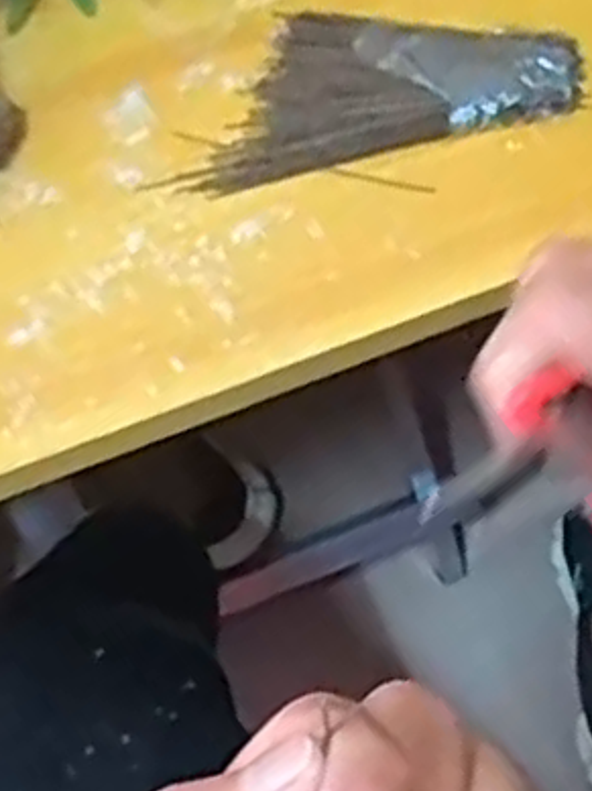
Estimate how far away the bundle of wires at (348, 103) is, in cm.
47.0
